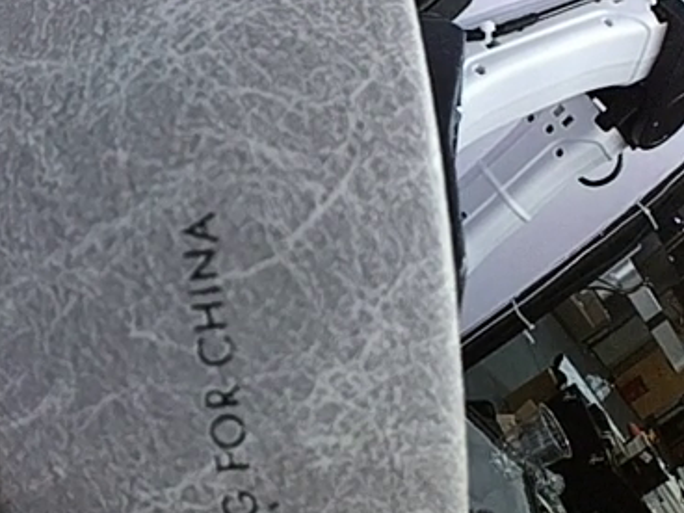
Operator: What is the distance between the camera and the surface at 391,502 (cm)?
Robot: The camera is 7.7 cm from the surface at 391,502.
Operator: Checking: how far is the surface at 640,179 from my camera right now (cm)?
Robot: The depth is 72.4 cm.
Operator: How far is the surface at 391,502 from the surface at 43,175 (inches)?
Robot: I'd say 2.3 in.
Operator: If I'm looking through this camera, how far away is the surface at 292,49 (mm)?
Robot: 74 mm from the camera.
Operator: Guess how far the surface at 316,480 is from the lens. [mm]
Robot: The camera is 76 mm from the surface at 316,480.
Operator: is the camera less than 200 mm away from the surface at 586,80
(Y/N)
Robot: N
